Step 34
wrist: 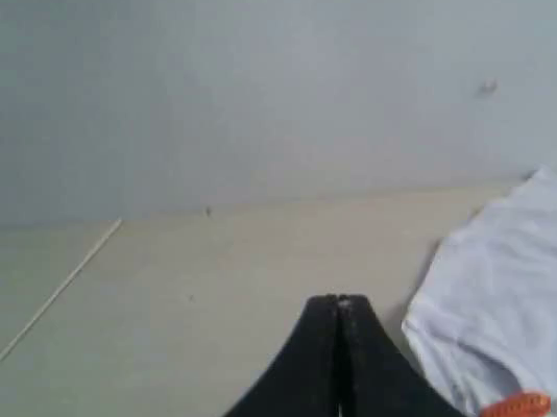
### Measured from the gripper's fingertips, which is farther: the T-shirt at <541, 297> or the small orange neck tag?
The T-shirt

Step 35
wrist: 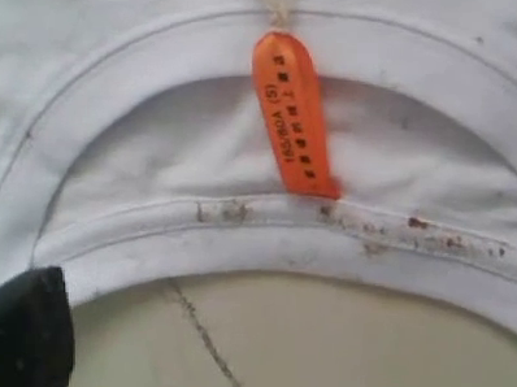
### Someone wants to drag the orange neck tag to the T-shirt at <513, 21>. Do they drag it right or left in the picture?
Right

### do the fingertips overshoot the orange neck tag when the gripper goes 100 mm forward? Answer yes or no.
Yes

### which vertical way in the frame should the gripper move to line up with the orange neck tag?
Up

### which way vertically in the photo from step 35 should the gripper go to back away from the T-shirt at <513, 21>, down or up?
Down

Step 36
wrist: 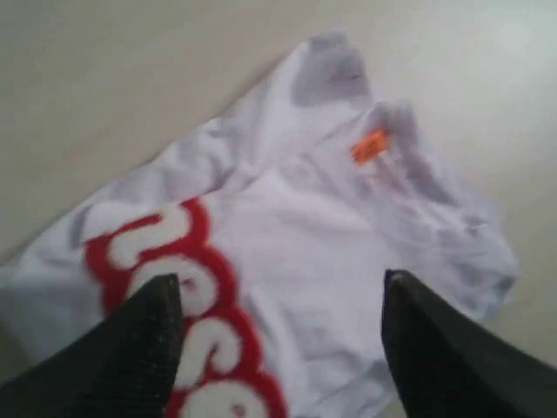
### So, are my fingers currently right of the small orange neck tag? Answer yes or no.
No

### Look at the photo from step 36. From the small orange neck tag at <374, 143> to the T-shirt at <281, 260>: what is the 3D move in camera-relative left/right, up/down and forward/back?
Left: 75 mm, down: 84 mm and back: 62 mm

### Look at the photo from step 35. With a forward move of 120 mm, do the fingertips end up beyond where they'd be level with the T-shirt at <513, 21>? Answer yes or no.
Yes

